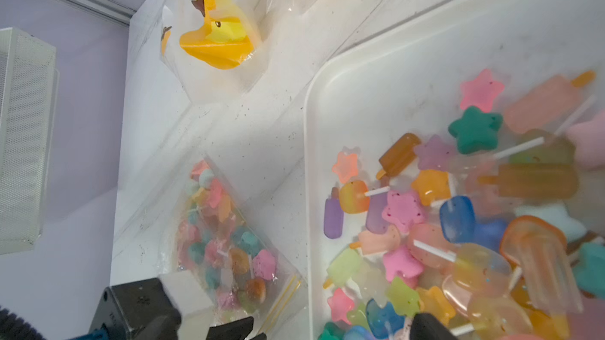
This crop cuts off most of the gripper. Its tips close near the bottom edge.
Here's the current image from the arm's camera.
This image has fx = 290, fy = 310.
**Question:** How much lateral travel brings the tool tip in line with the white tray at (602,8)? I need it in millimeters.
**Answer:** right by 137

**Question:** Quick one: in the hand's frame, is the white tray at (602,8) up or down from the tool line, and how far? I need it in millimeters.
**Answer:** up by 89

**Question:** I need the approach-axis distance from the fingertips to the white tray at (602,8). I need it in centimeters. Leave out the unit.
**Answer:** 8.1

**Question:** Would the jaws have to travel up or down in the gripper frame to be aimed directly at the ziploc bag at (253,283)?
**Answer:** down

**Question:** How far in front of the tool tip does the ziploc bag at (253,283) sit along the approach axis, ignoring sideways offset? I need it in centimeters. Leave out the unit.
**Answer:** 12.8

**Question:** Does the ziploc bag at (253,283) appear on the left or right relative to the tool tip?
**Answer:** left

